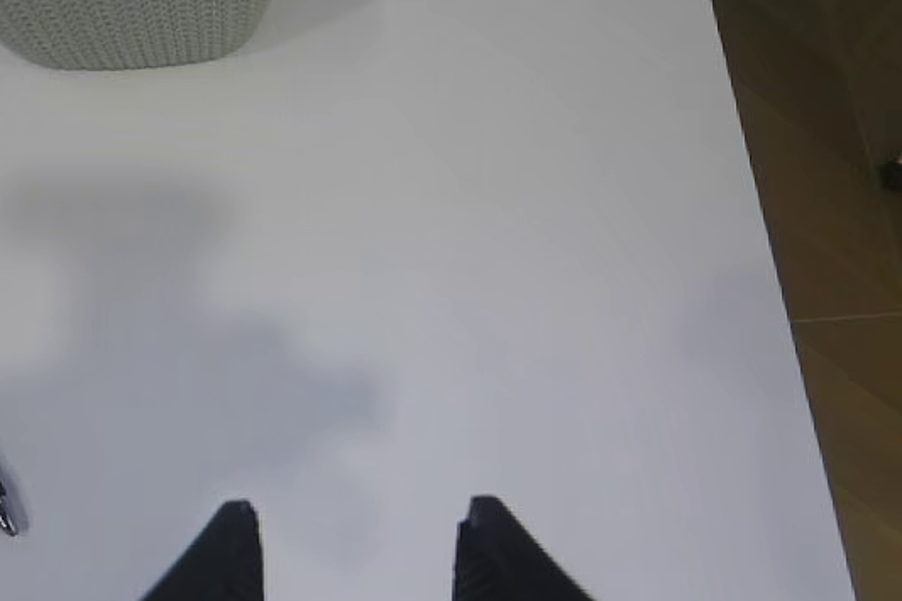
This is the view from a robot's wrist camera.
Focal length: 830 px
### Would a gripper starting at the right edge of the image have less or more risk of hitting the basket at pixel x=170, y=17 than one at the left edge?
less

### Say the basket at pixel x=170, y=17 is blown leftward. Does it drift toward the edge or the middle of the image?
the edge

